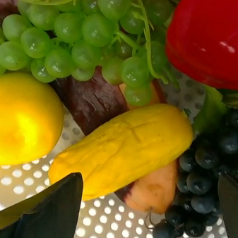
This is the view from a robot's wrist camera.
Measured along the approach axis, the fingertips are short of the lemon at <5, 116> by 5cm.
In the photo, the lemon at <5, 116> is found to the left of the gripper.
